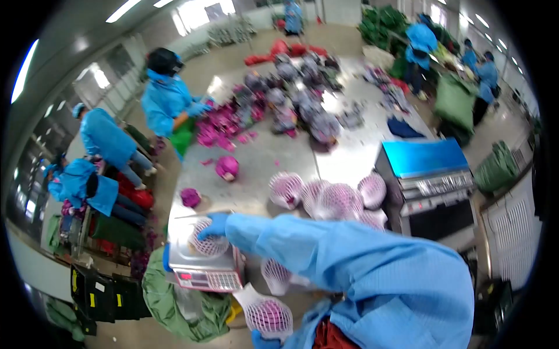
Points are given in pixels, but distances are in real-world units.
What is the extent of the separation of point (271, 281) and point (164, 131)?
100.1 cm

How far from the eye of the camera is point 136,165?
1.903 meters

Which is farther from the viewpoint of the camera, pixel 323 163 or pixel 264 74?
pixel 264 74

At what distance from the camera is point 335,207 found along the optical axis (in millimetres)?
499

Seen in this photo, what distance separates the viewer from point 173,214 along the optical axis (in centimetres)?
76.5

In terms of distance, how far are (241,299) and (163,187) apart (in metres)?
1.926

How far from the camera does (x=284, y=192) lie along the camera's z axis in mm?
632

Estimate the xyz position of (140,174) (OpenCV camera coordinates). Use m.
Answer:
(-1.796, -0.023, 1.939)

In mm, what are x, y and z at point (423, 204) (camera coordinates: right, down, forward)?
(545, 105, 472)

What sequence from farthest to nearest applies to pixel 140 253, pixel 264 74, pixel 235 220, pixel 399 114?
pixel 140 253 > pixel 264 74 > pixel 399 114 > pixel 235 220

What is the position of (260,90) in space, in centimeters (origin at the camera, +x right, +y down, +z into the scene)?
(-8.8, -58.4, 112.1)

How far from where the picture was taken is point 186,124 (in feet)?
3.551

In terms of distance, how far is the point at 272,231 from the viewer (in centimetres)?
39.0

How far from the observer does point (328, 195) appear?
1.705 feet

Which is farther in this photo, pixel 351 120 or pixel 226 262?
pixel 351 120

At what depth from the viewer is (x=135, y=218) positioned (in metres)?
1.723

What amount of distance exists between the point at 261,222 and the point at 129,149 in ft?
8.184

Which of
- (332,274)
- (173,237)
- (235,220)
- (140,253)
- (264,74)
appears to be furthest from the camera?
(140,253)

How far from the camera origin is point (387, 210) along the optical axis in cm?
60.2

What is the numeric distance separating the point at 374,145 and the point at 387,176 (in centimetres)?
28.3

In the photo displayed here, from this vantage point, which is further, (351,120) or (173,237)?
(351,120)

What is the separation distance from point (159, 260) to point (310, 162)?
0.961 m

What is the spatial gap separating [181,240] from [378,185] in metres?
0.776
